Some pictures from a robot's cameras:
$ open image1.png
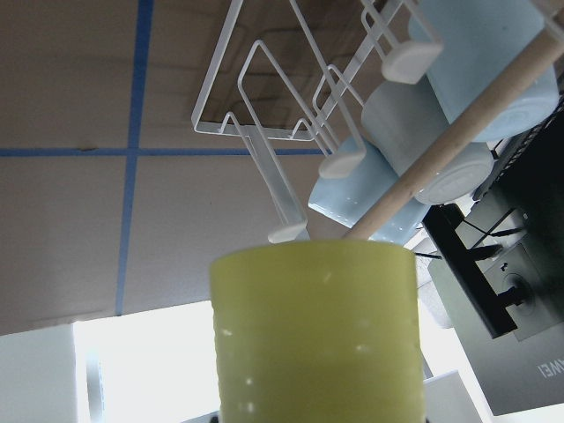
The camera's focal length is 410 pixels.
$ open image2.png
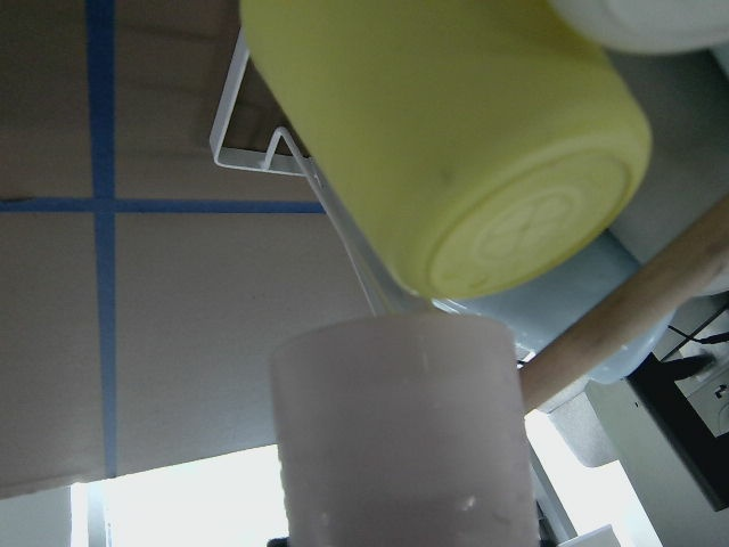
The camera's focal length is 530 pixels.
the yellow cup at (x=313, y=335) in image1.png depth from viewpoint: 0.117 meters
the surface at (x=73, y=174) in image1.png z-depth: 0.382 meters
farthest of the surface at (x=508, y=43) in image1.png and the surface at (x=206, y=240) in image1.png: The surface at (x=206, y=240) in image1.png
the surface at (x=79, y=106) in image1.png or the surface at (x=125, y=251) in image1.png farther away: The surface at (x=125, y=251) in image1.png
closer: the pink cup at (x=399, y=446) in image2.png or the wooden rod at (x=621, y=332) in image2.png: The pink cup
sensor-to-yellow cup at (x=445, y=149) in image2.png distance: 0.088 meters
